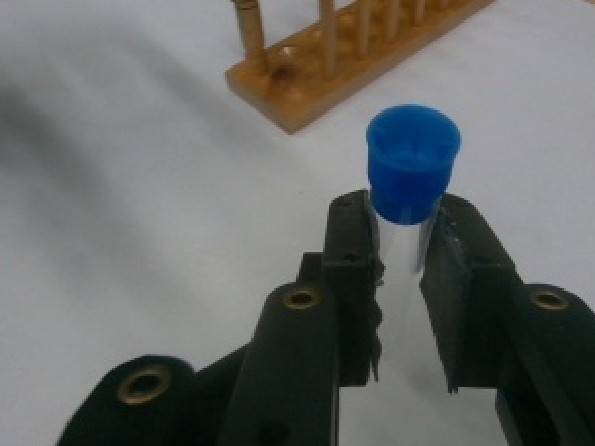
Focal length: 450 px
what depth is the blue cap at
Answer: 7 centimeters
